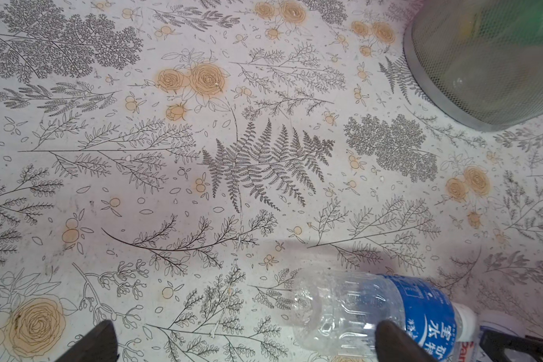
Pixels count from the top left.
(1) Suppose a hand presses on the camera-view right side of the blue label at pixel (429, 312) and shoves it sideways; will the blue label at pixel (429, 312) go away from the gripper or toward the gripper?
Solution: toward the gripper
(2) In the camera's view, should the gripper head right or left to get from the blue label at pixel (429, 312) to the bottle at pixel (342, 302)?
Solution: left
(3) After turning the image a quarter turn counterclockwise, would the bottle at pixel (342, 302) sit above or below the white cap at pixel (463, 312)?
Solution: below
